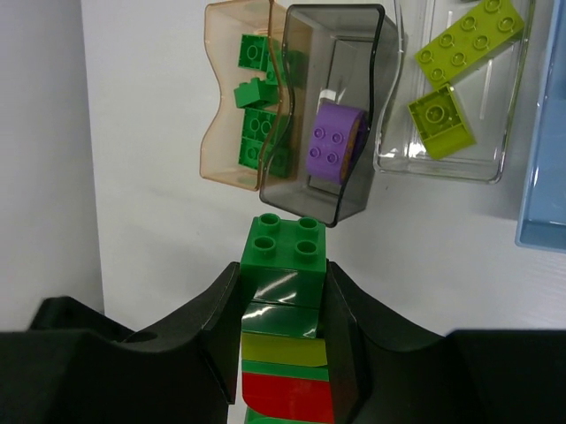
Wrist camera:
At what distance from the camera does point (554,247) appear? roughly 7.3 in
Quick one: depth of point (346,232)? roughly 13.4 in
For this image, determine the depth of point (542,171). roughly 9.4 in
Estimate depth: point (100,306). roughly 30.6 in
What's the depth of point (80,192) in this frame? roughly 27.1 in
